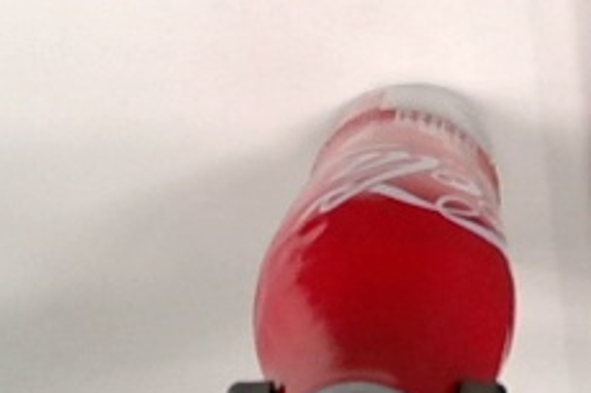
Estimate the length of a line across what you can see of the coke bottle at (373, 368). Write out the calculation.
Actual size ~ 4.1 cm
Opposite edges: (260, 363), (494, 375)
Apparent size = sqrt((494 - 260)**2 + (375 - 363)**2) = 234 px
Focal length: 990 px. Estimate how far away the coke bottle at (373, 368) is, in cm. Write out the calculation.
Distance from the camera = focal length * actual size / apparent size = 990 * 4.1 / 234 = 17.3 cm
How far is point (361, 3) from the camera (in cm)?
29.6
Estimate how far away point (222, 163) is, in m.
0.306
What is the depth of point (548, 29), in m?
0.297
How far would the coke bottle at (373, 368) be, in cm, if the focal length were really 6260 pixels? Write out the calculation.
Distance from the camera = focal length * actual size / apparent size = 6260 * 4.1 / 234 = 109.7 cm
